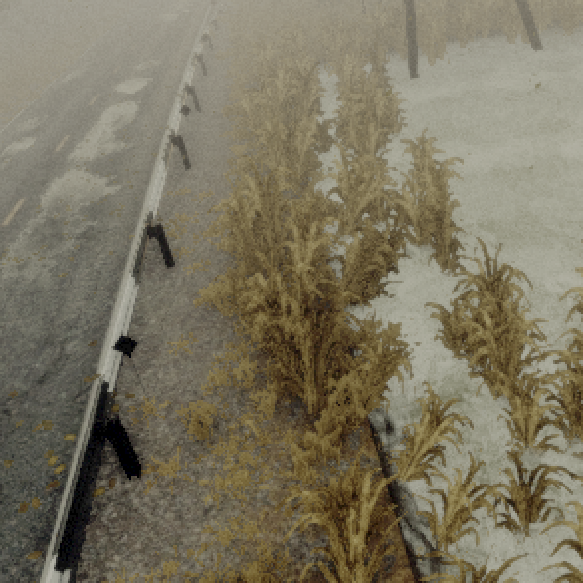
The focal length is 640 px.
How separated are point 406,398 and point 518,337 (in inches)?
73.5

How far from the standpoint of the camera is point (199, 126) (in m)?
19.2

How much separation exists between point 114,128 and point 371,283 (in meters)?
13.4

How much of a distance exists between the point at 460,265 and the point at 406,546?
4.91 m

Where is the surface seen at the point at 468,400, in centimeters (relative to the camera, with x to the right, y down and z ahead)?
(230, 137, 875)

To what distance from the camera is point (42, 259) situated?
42.6ft

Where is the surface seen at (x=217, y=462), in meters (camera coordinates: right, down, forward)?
(-0.90, 1.98, 7.79)

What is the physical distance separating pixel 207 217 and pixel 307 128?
2.99m

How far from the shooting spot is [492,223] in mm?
12139

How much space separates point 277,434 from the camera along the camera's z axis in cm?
809

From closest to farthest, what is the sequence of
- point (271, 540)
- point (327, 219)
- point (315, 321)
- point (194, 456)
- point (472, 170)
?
point (271, 540), point (315, 321), point (194, 456), point (327, 219), point (472, 170)

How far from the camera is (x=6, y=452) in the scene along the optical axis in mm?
8432

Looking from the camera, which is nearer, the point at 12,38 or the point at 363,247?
the point at 363,247

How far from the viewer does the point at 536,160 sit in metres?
13.8

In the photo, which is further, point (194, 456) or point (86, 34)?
point (86, 34)

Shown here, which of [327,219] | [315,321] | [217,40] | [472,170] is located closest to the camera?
[315,321]

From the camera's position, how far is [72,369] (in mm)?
9724

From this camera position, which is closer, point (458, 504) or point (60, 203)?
point (458, 504)

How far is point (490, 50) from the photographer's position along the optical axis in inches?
798

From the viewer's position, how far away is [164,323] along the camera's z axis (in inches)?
417

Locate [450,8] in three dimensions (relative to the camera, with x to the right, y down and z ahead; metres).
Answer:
(5.72, -10.32, 22.46)

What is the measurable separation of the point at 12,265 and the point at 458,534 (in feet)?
33.5

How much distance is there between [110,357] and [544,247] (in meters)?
7.44
